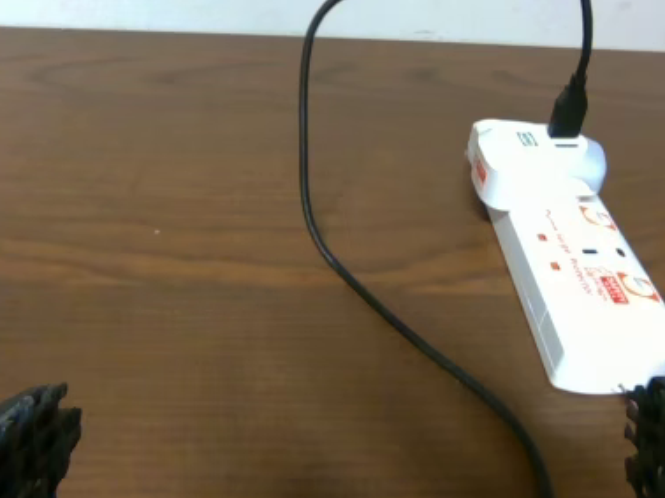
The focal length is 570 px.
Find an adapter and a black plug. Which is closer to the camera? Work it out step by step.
Adapter: pixel (611, 340), depth ≈ 23.8 cm
Black plug: pixel (567, 117), depth ≈ 30.7 cm
Compare the depths: 23.8 < 30.7
Answer: adapter
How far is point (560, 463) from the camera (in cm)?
22.1
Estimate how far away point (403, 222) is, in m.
0.34
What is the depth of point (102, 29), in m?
0.56
